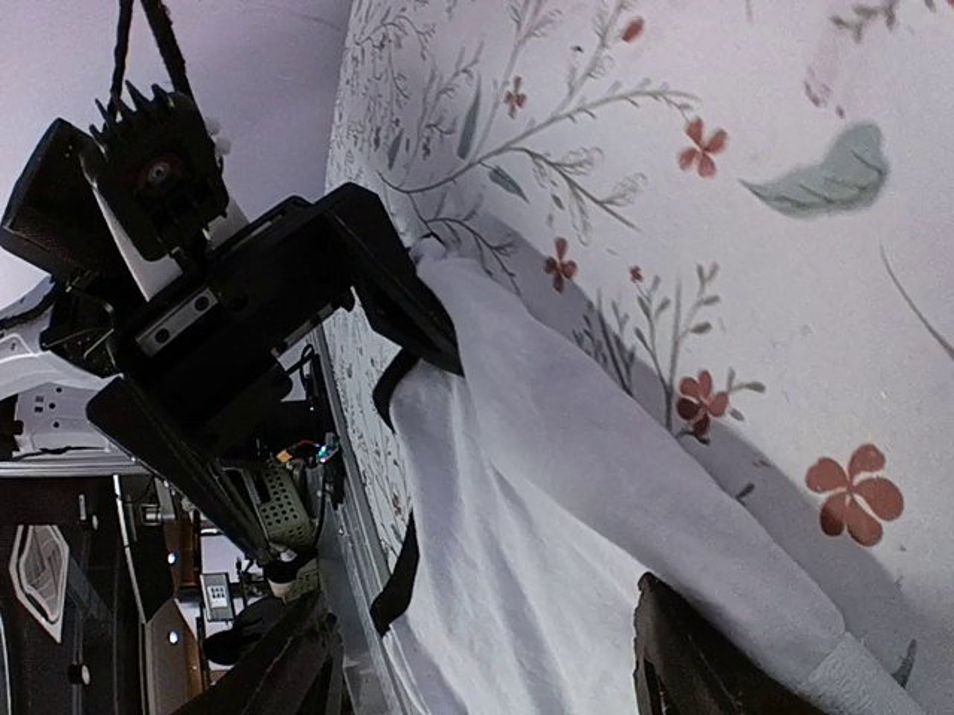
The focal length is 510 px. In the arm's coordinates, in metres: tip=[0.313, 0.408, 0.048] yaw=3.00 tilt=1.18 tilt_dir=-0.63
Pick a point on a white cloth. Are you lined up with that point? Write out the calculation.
White cloth: at (552, 490)
Where the gripper would land if lowered vertically: (622, 576)
Offset right in the image ≈ -0.015 m
Offset up in the image ≈ 0.019 m
Image right, in the arm's axes = (cos(yaw), sin(yaw)) = (cos(3.00), sin(3.00)) = (-0.990, 0.141)
Image up, in the arm's axes = (-sin(yaw), cos(yaw)) = (-0.141, -0.990)
Move = offset right × image right + offset up × image up = -0.015 × (-0.990, 0.141) + 0.019 × (-0.141, -0.990) = (0.012, -0.021) m
Target = tip + move = (0.313, 0.408) + (0.012, -0.021) = (0.325, 0.387) m
Length of the move = √(0.012² + (-0.021)²) = 0.024 m
Lined up (within 0.02 m)? 0.024 ≥ 0.02, so no
